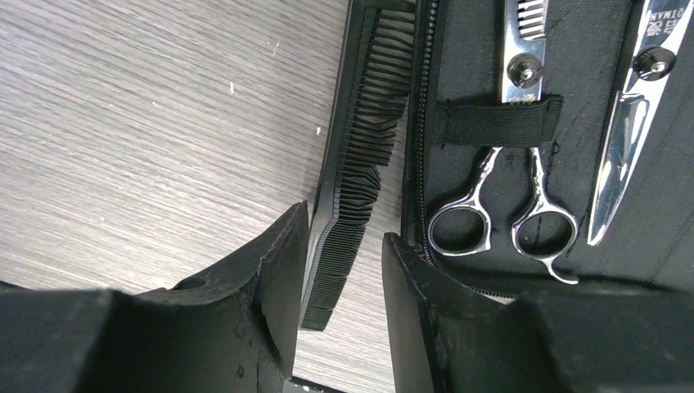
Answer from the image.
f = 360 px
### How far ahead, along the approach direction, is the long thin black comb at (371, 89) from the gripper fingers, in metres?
Roughly 0.025 m.

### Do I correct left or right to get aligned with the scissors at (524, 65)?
From what I can see, right.

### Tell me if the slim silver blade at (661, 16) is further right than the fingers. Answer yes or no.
Yes

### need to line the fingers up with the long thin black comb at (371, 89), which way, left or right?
The long thin black comb at (371, 89)? right.

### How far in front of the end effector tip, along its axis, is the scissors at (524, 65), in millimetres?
I'd say 14 mm.

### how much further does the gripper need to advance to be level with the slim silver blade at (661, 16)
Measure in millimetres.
About 17 mm.

